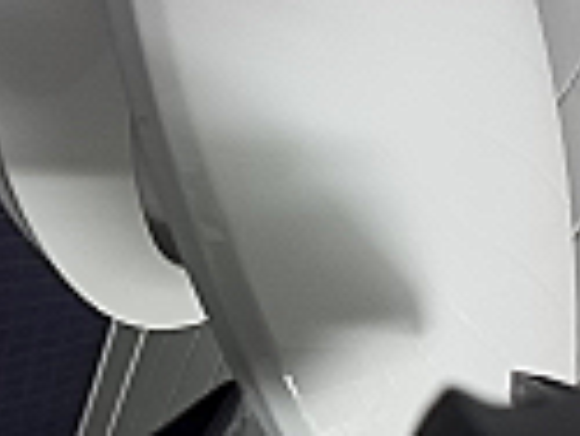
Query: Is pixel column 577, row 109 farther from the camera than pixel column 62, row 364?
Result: no
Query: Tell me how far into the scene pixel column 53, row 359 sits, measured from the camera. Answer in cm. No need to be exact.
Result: 94
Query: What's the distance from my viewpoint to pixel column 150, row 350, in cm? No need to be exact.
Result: 91
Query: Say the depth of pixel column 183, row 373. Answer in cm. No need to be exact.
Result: 85
